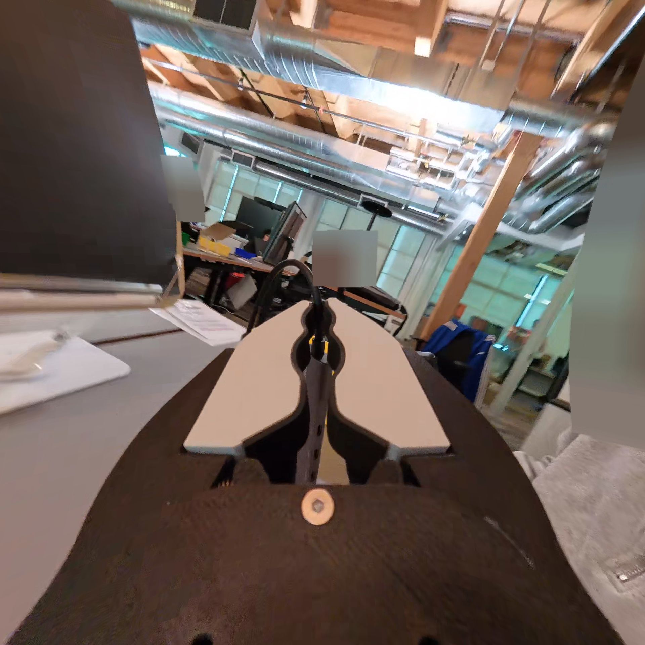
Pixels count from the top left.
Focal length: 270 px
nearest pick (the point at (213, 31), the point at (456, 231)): The point at (213, 31)
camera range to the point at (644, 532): 0.7 feet
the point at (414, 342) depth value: 13.5 feet
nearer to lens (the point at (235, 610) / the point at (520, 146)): The point at (235, 610)
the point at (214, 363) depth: 0.3 feet
